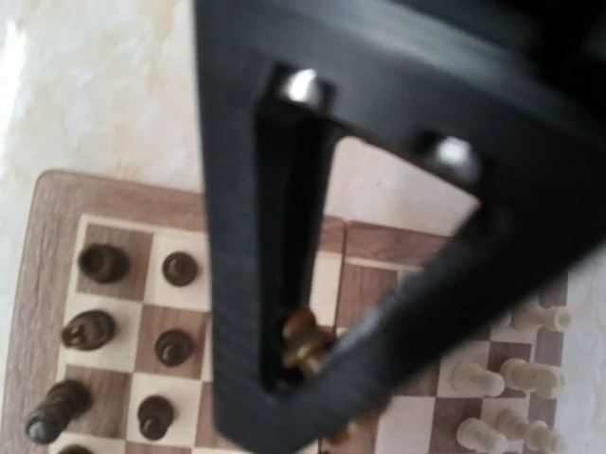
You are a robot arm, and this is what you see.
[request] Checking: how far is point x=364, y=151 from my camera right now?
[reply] 26.6 centimeters
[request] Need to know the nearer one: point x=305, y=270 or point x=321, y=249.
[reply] point x=305, y=270
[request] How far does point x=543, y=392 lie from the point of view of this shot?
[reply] 21.5 centimeters
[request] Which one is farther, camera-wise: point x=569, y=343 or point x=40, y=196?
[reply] point x=569, y=343
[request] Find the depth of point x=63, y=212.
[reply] 19.9 centimeters
